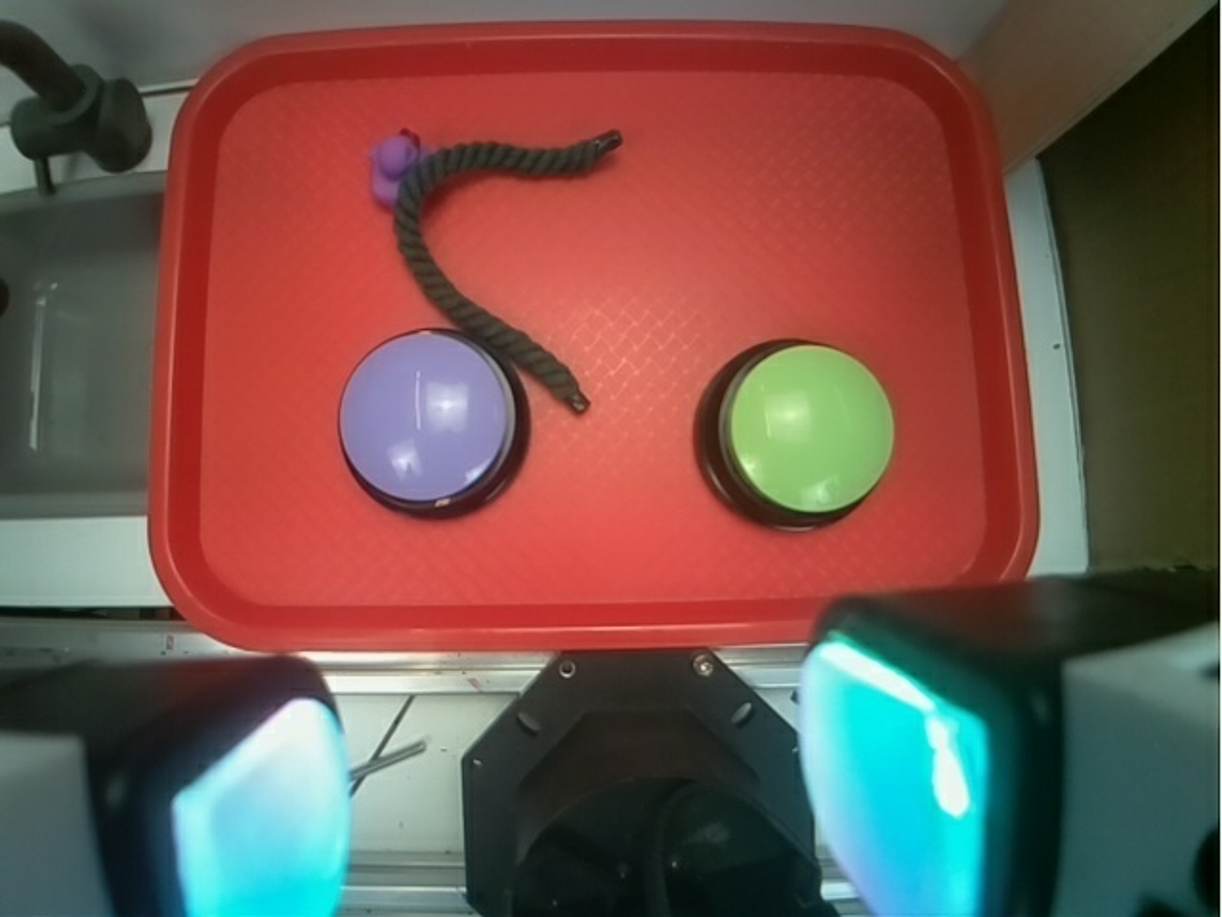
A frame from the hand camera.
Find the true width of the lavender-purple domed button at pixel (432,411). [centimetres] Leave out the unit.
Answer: 7.6
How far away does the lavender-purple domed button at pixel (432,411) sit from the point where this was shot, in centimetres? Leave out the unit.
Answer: 26.3
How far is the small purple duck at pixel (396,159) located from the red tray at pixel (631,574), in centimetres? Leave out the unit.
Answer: 22.0
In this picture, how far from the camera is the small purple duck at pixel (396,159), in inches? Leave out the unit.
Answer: 11.3
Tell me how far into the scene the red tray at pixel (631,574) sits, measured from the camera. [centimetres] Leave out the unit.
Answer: 28.6
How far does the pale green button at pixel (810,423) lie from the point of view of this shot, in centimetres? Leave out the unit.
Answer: 25.5
